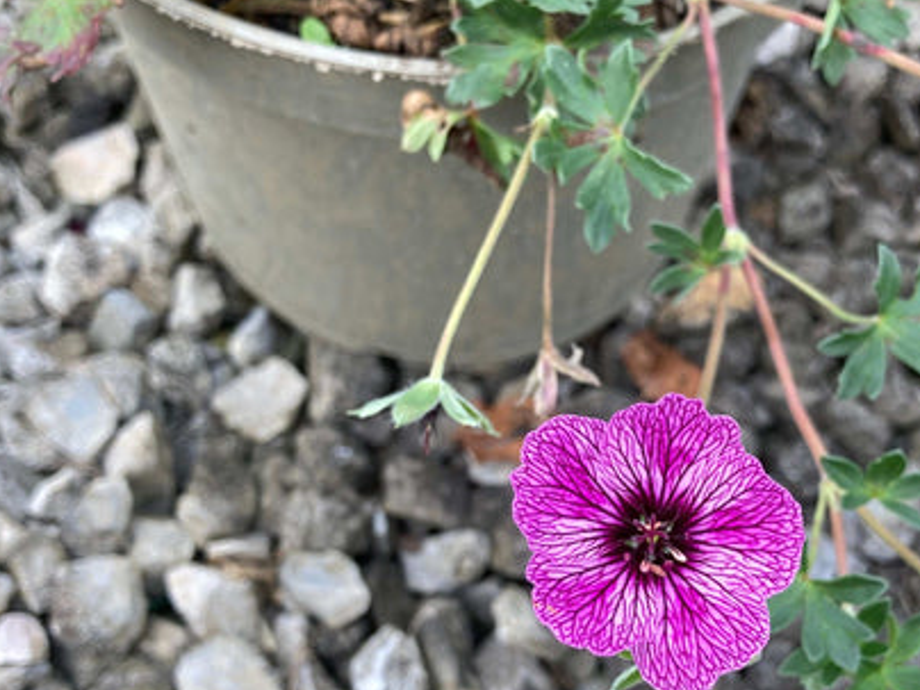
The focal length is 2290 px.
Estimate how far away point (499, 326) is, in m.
0.328
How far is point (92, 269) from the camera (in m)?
0.353
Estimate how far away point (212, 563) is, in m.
0.334
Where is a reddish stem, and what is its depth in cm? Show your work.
Position in the image: (757, 276)
Edges: (697, 3), (843, 572)
Apparent size = sqrt((843 - 697)^2 + (572 - 3)^2) = 587 px
True size: about 7.2 cm
Depth = focal length * true size / apparent size = 2290 * 7.2 / 587 = 28.1 cm
